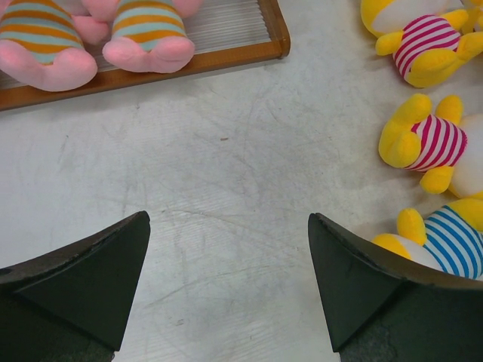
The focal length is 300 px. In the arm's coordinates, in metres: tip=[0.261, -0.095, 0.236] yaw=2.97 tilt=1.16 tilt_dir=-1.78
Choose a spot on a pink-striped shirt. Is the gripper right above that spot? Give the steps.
Pink-striped shirt: at (430, 32)
Going straight down, the gripper lands at: (218, 247)
Offset right in the image ~ 0.269 m
Offset up in the image ~ 0.281 m
Image right, in the arm's axes = (cos(yaw), sin(yaw)) = (cos(2.97), sin(2.97)) = (-0.985, 0.171)
Image up, in the arm's axes = (-sin(yaw), cos(yaw)) = (-0.171, -0.985)
Move = offset right * image right + offset up * image up = 0.269 * (-0.985, 0.171) + 0.281 * (-0.171, -0.985) = (-0.313, -0.231) m
Goal = tip + move = (0.261, -0.095) + (-0.313, -0.231) = (-0.052, -0.326) m
Length of the move = sqrt((-0.313)**2 + (-0.231)**2) = 0.389 m
Lined up (within 0.02 m)? 0.389 >= 0.02, so no
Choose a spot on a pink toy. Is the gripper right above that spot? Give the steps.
Pink toy: at (149, 41)
Going straight down, the gripper lands at: (218, 247)
Offset right in the image ~ -0.086 m
Offset up in the image ~ 0.215 m
Image right, in the arm's axes = (cos(yaw), sin(yaw)) = (cos(2.97), sin(2.97)) = (-0.985, 0.171)
Image up, in the arm's axes = (-sin(yaw), cos(yaw)) = (-0.171, -0.985)
Move = offset right * image right + offset up * image up = -0.086 * (-0.985, 0.171) + 0.215 * (-0.171, -0.985) = (0.048, -0.226) m
Goal = tip + move = (0.261, -0.095) + (0.048, -0.226) = (0.309, -0.321) m
Length of the move = sqrt(0.048**2 + (-0.226)**2) = 0.231 m
Lined up (within 0.02 m)? 0.231 >= 0.02, so no
